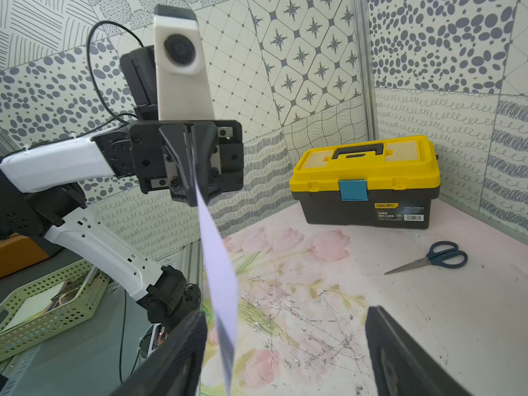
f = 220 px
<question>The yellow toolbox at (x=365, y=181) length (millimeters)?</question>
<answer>about 349 millimeters</answer>
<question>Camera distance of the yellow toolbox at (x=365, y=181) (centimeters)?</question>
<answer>about 52.9 centimeters</answer>
